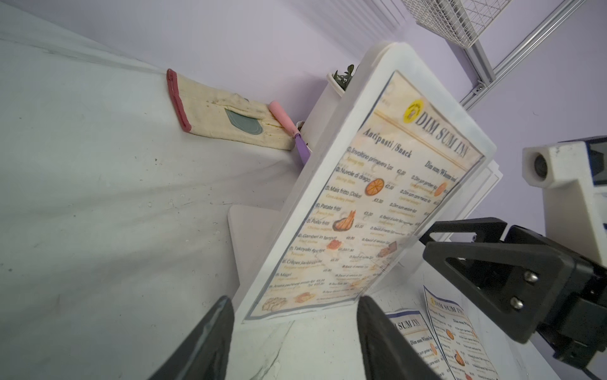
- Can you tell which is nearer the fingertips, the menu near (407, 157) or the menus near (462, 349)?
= menu
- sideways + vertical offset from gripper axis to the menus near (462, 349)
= 26.7 cm right, 28.8 cm down
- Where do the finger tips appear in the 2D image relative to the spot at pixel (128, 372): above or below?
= above
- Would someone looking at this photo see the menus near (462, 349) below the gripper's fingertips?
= yes
